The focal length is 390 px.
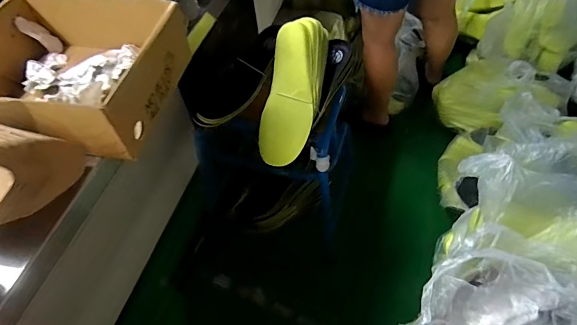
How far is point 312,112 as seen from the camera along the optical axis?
30.42 inches

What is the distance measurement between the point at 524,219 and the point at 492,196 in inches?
4.08

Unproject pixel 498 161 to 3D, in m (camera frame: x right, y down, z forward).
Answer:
(0.426, -0.002, 0.793)

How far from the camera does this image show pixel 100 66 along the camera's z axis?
1.939 feet

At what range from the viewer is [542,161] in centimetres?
80.0

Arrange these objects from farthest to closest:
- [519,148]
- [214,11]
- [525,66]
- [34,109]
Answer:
[525,66]
[519,148]
[214,11]
[34,109]

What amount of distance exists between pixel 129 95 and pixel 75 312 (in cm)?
53.2

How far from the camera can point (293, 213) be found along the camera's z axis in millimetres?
1203

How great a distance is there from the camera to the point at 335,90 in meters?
0.842

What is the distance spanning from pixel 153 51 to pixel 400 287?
825mm

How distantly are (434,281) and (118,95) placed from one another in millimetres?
562

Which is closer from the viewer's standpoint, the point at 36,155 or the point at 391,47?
the point at 36,155

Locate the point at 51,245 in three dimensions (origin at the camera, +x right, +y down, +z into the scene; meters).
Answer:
(-0.278, 0.098, 0.460)

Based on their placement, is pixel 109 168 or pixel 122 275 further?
pixel 122 275

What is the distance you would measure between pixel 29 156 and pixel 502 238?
2.438 feet

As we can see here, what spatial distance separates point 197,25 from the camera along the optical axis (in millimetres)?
694

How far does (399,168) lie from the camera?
4.412 ft

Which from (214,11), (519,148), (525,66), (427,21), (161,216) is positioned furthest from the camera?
(427,21)

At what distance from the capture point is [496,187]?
78.2 cm

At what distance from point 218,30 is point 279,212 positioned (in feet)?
2.173

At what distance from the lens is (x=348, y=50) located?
0.887m

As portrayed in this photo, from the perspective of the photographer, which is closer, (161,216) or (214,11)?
(214,11)

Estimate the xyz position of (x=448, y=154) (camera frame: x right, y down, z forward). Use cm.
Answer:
(50.2, -2.4, 122.5)
